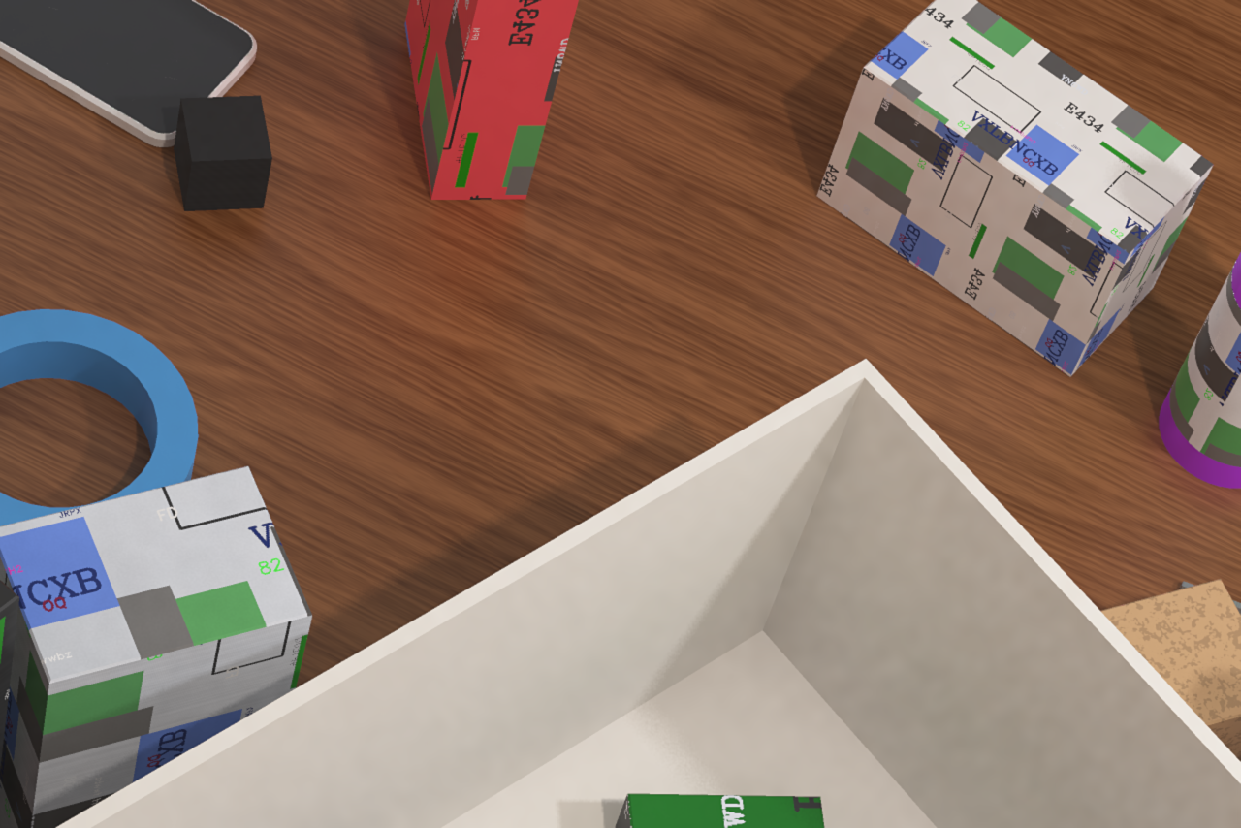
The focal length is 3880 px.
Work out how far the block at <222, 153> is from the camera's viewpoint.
approx. 153 cm
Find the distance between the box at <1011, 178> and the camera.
approx. 154 cm
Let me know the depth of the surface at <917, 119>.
approx. 155 cm
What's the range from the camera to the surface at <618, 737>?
approx. 145 cm
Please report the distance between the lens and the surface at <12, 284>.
approx. 152 cm
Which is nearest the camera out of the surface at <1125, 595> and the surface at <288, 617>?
the surface at <288, 617>
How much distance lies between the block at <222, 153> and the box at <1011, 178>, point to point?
approx. 31 cm
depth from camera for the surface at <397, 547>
approx. 148 cm
